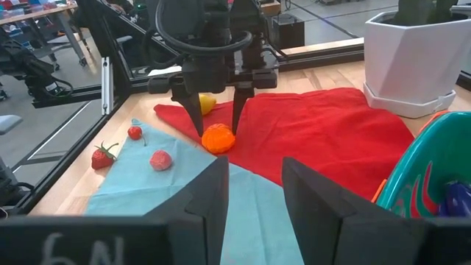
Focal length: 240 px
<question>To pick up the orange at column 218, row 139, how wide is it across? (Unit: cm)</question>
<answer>4.9 centimeters.</answer>
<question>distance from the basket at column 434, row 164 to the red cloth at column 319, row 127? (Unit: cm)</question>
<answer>16.9 centimeters.</answer>
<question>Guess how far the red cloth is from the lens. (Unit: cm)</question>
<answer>38.3 centimeters.</answer>
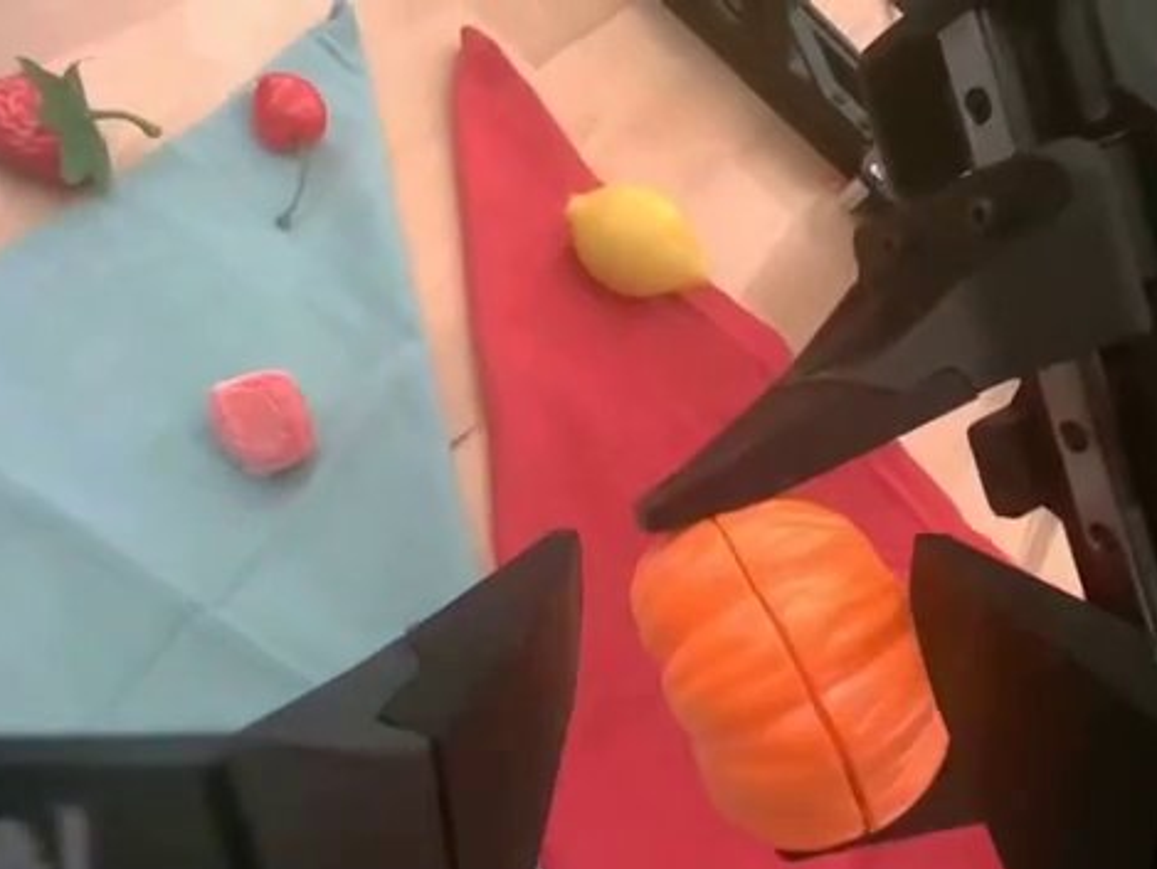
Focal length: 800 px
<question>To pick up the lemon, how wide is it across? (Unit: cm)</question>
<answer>4.4 centimeters.</answer>
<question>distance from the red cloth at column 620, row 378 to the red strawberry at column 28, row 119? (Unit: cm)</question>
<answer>20.3 centimeters.</answer>
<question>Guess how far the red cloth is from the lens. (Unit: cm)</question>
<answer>31.8 centimeters.</answer>
